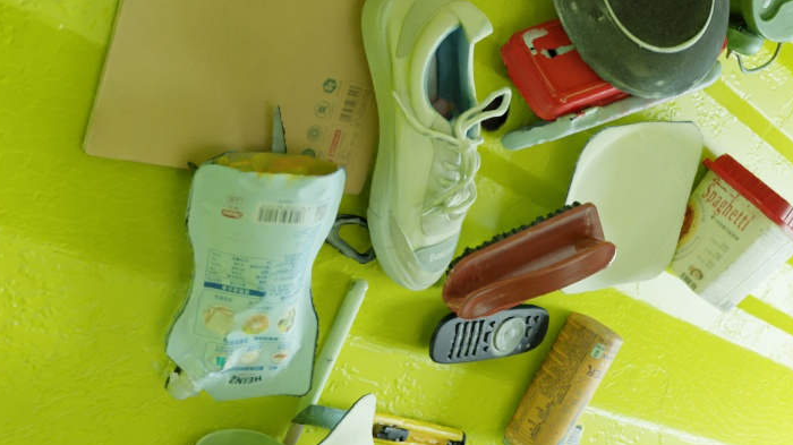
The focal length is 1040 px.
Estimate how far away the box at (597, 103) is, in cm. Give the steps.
Opposite edges: (502, 136), (721, 63)
True span across the line of sight ~ 19.1 cm
Span in pixels = sqrt((721 - 502)**2 + (136 - 63)**2) = 231 px
Distance = focal length * true span / span in pixels = 1040 * 19.1 / 231 = 86.0 cm
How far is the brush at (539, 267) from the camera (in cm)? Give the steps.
Opposite edges: (442, 300), (602, 230)
True span across the line of sight ~ 14.4 cm
Span in pixels = sqrt((602 - 442)**2 + (300 - 230)**2) = 175 px
Distance = focal length * true span / span in pixels = 1040 * 14.4 / 175 = 85.6 cm
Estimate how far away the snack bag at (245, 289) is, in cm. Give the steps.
Opposite edges: (272, 152), (234, 398)
True span across the line of sight ~ 17.2 cm
Span in pixels = sqrt((272 - 234)**2 + (398 - 152)**2) = 249 px
Distance = focal length * true span / span in pixels = 1040 * 17.2 / 249 = 71.8 cm
